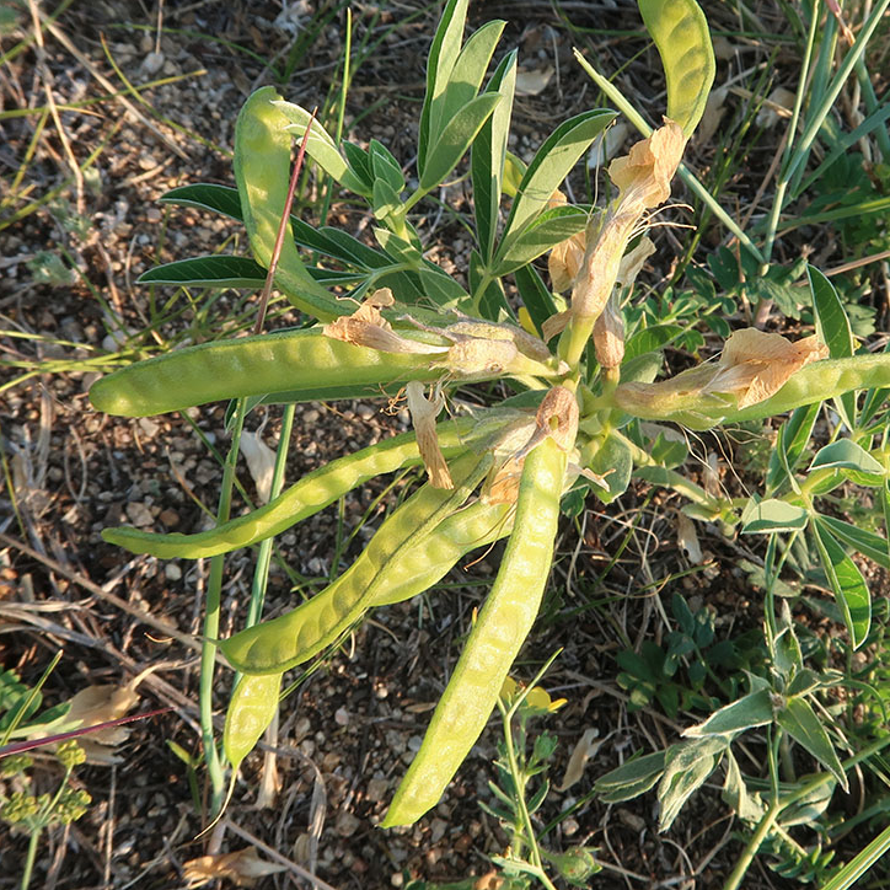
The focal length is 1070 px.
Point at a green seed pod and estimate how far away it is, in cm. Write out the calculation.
Position in the image: (257, 374)
Endpoints: (89, 391), (440, 355)
Size in pixels = sqrt((440 - 89)^2 + (391 - 355)^2) = 353 px
Actual size ≈ 4.6 cm
Distance from the camera = focal length * actual size / size in pixels = 1070 * 4.6 / 353 = 13.9 cm
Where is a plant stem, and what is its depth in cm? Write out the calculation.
Position in the image: (216, 621)
Endpoints: (210, 810), (242, 400)
Size in pixels = sqrt((242 - 210)^2 + (810 - 400)^2) = 411 px
Actual size ≈ 7.2 cm
Distance from the camera = focal length * actual size / size in pixels = 1070 * 7.2 / 411 = 18.7 cm
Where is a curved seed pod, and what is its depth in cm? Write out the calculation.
Position in the image: (497, 618)
Endpoints: (405, 825), (573, 397)
Size in pixels = sqrt((573 - 405)^2 + (825 - 397)^2) = 460 px
Actual size ≈ 5.6 cm
Distance from the camera = focal length * actual size / size in pixels = 1070 * 5.6 / 460 = 13.0 cm
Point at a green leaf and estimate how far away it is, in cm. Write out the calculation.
Position in the image: (228, 273)
Endpoints: (139, 275), (360, 275)
Size in pixels = 360 - 139 = 221 px
Actual size ≈ 3.7 cm
Distance from the camera = focal length * actual size / size in pixels = 1070 * 3.7 / 221 = 17.9 cm
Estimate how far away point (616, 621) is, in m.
0.234
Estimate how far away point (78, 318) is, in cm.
24.1
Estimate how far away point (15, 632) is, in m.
0.221
